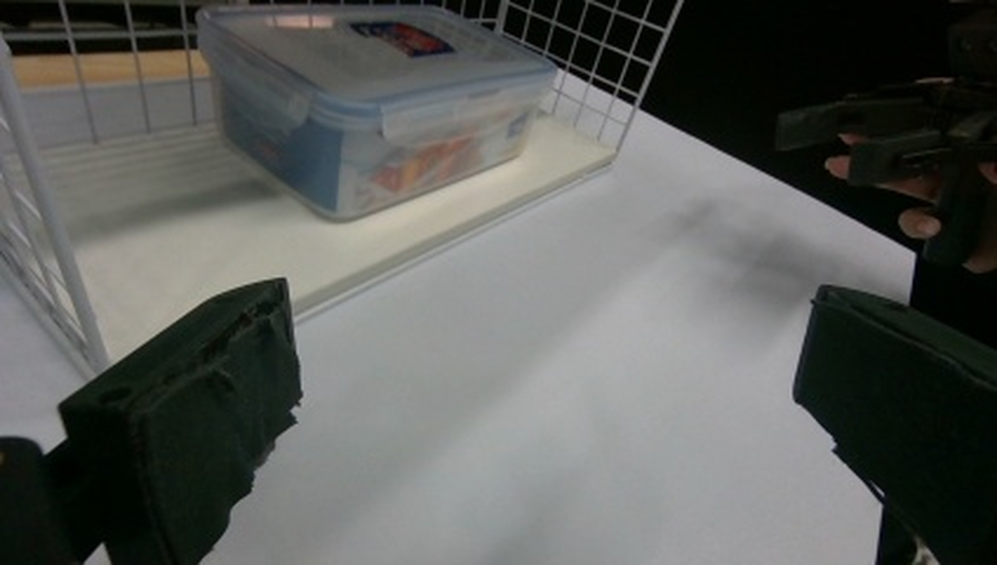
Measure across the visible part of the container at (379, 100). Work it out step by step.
True size ≈ 19.2 cm
Edges: (217, 115), (534, 108)
Apparent size = √((534 - 217)² + (115 - 108)²) = 317 px
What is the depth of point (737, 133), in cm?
84.4
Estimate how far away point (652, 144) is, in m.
0.529
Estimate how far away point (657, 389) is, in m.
0.252
